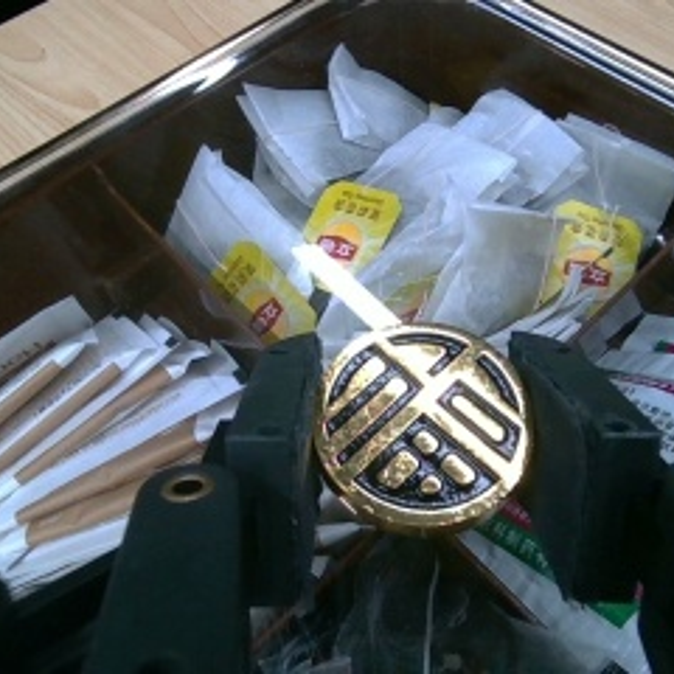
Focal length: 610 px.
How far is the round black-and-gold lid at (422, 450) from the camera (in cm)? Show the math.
Real size ≈ 3.2 cm
Endpoints: (422, 324), (422, 532)
Apparent size = 532 - 324 = 208 px
Depth = focal length · real size / apparent size = 610 · 3.2 / 208 = 9.4 cm
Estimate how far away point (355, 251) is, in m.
0.162
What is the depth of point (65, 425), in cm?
15.4
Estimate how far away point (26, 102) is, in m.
0.271
